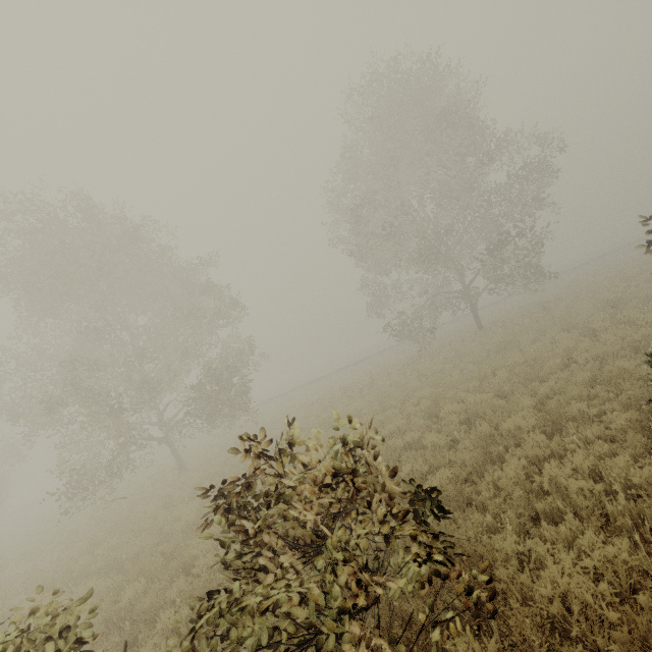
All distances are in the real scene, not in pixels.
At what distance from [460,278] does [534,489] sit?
20088 millimetres

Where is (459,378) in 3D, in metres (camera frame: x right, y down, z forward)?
(5.50, 2.16, 13.39)

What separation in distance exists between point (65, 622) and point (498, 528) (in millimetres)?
5589

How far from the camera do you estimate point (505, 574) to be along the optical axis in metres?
3.84

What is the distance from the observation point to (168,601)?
6738 millimetres

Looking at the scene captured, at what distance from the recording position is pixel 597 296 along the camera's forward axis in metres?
18.3

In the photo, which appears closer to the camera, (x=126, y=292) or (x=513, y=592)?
(x=513, y=592)

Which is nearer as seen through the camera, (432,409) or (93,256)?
(432,409)

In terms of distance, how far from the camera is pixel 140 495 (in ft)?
58.5

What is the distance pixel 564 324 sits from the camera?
15.0 metres

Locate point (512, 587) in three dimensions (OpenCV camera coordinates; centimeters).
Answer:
(207, 289, 360)

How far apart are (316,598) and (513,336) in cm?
1830

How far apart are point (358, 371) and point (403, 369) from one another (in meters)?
12.9

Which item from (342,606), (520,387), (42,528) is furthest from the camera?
(42,528)

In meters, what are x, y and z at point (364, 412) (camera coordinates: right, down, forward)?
(1.77, 3.99, 15.12)

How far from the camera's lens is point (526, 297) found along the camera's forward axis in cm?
3206

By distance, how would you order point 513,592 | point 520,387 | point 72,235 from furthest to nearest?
point 72,235 → point 520,387 → point 513,592

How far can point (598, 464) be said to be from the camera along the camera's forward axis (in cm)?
532

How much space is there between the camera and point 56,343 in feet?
67.9

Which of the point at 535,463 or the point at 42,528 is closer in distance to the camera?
the point at 535,463

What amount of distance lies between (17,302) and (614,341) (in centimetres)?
2666

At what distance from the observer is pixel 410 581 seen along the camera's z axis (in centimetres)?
325
